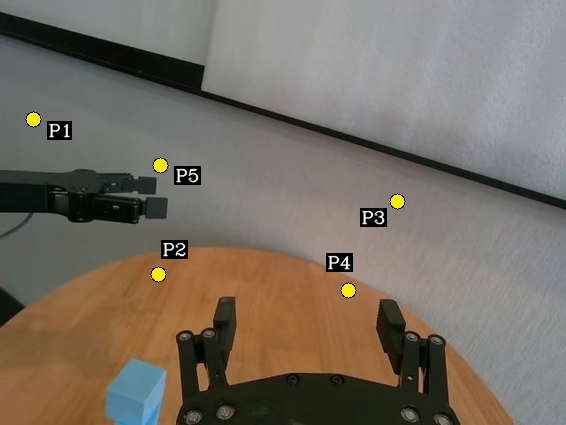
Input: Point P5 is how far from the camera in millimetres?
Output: The distance from the camera to point P5 comes out to 814 mm.
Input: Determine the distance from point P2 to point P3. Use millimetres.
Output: The distance of point P2 from point P3 is about 399 mm.
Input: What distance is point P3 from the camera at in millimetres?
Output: The estimated depth of point P3 from the camera is 579 mm.
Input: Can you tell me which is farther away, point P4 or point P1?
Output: Comparing point P1 and point P4, the more distant object is point P1.
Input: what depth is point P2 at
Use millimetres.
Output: Point P2 has a depth from the camera of 531 mm.
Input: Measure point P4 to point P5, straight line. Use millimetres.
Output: The distance separating point P4 and point P5 is roughly 515 mm.
